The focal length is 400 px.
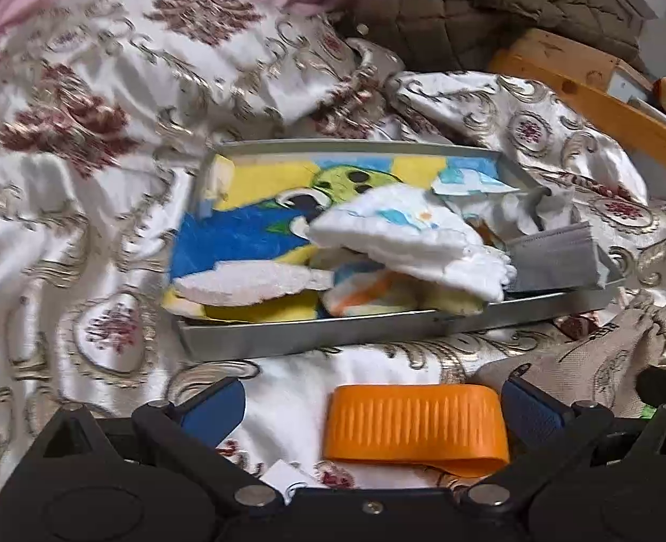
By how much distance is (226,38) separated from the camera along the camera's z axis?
1.495 feet

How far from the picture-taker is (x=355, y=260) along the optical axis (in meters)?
0.275

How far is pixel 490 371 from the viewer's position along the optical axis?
0.728 feet

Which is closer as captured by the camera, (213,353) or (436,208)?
(213,353)

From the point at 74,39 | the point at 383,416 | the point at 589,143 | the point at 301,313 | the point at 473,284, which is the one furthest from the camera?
the point at 589,143

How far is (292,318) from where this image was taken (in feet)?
0.828

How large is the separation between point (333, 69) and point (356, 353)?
0.447 meters

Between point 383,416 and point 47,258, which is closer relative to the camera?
point 383,416

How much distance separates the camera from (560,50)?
538 mm

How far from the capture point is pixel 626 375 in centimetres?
17.8

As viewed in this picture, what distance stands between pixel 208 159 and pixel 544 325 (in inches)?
14.11

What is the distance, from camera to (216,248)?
11.96 inches

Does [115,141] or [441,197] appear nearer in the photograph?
[441,197]

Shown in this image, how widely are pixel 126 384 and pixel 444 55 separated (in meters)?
0.721

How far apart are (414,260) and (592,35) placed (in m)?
0.719

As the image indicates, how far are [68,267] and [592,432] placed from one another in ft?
0.975

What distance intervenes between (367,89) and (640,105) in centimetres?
42.2

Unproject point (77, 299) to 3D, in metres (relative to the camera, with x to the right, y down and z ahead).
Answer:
(-0.177, 0.018, 0.234)

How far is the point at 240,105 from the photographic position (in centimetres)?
43.5

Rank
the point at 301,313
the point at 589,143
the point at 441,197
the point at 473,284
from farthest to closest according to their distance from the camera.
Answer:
1. the point at 589,143
2. the point at 441,197
3. the point at 301,313
4. the point at 473,284

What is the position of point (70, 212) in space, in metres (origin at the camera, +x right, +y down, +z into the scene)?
(-0.220, -0.049, 0.278)

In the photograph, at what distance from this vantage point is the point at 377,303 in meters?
0.259

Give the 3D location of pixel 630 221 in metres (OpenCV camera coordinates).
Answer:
(0.319, -0.057, 0.341)
